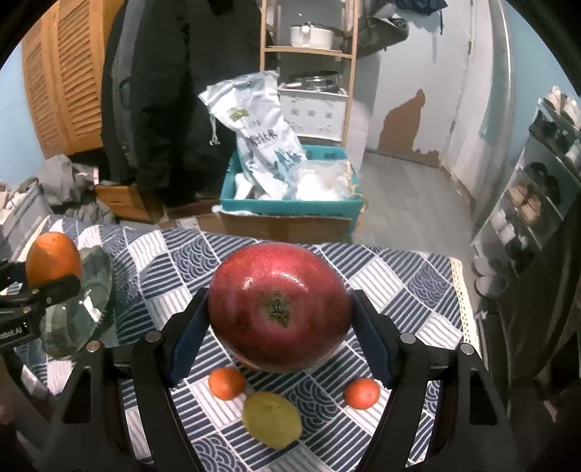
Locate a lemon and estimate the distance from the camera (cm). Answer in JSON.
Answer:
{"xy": [272, 419], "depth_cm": 17.1}

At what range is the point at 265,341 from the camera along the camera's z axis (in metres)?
0.083

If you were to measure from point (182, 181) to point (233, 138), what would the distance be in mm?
251

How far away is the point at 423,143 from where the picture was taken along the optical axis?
134.3 cm

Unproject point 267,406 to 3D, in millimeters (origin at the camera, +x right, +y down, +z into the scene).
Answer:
(-14, 180, 185)

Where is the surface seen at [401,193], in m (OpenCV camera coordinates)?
(0.713, -0.246, 1.172)

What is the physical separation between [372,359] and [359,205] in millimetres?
486

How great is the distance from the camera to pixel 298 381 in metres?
0.254

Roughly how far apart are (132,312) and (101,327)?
0.287ft

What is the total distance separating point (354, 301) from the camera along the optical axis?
0.099 metres

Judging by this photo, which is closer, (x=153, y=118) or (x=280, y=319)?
(x=280, y=319)

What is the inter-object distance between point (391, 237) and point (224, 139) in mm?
801

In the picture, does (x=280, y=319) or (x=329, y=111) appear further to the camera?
(x=329, y=111)

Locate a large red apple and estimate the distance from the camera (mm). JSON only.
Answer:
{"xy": [278, 307], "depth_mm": 84}

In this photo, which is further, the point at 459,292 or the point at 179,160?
the point at 179,160

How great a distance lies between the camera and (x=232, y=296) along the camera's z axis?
88 millimetres

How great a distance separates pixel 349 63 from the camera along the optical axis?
524 millimetres

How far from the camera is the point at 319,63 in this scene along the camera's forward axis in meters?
0.735

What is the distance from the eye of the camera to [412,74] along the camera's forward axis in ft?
3.266
